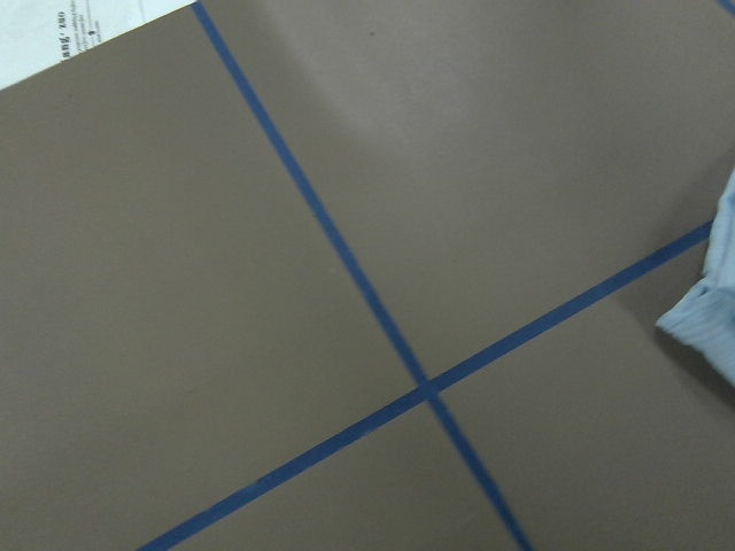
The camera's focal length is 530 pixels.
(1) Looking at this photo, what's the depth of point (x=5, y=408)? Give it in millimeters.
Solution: 372 mm
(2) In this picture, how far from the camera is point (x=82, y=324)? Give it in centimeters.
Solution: 38.9 cm
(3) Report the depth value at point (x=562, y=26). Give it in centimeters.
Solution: 45.2 cm
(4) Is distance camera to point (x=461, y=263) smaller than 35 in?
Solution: Yes
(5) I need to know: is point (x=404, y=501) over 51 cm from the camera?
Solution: No
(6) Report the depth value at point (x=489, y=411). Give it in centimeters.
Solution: 35.4 cm
